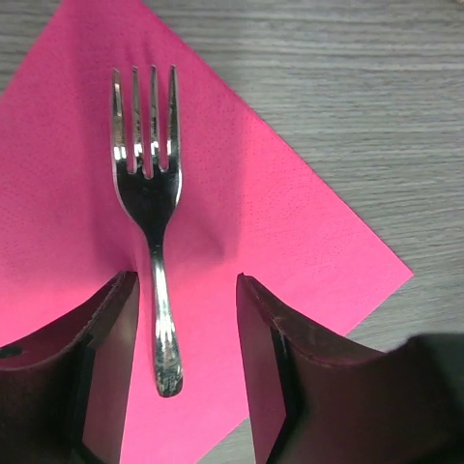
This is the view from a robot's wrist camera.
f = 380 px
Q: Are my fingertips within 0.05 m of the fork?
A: Yes
